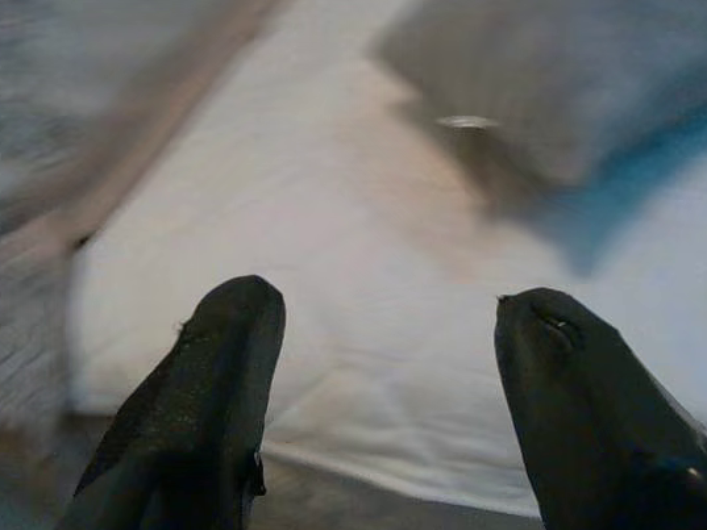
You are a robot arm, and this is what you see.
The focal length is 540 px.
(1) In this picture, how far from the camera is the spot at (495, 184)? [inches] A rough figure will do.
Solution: 16 inches
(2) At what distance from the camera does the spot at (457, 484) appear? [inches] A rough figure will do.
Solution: 13 inches
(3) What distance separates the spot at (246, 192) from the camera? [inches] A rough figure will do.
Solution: 20 inches
